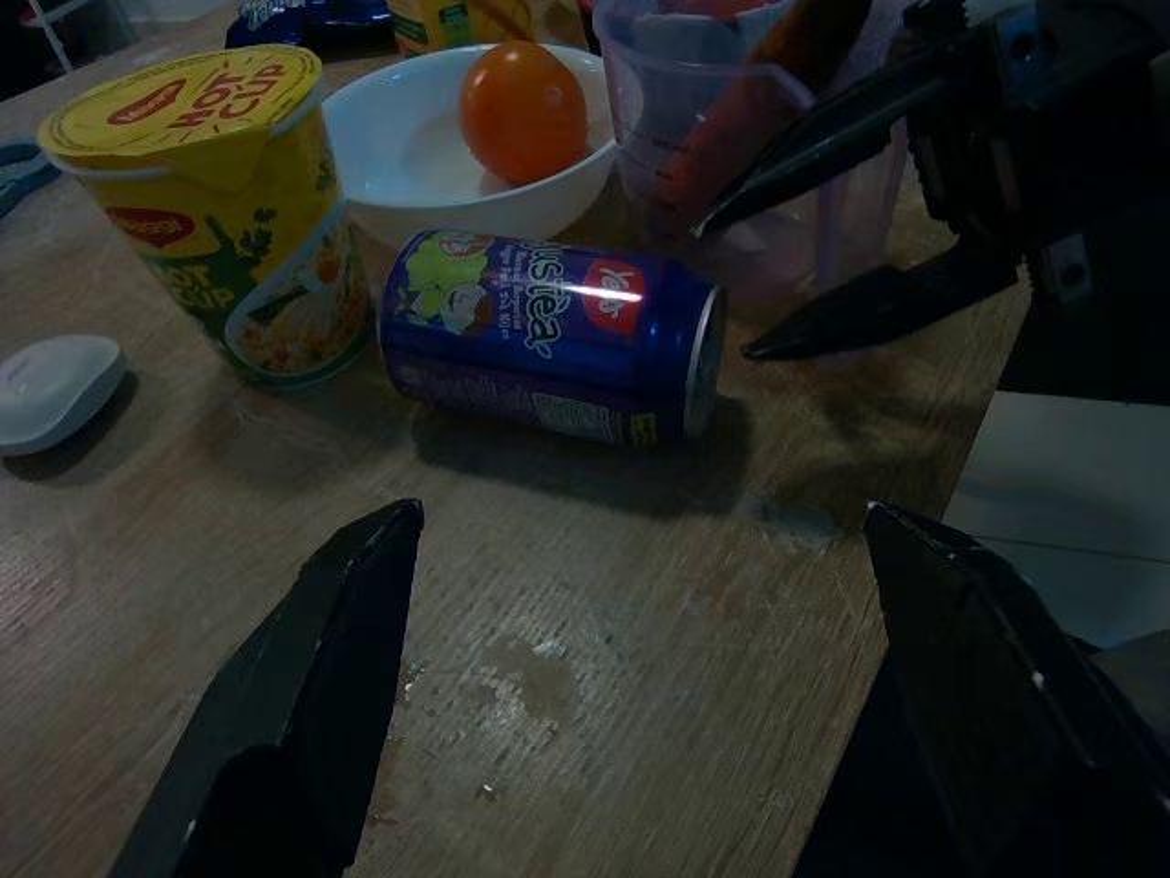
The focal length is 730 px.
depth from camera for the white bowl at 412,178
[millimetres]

393 mm

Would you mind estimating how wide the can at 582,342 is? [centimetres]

6 cm

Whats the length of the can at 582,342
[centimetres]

12 cm

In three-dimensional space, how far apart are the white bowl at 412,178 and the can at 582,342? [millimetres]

211 mm

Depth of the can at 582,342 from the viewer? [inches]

9 in

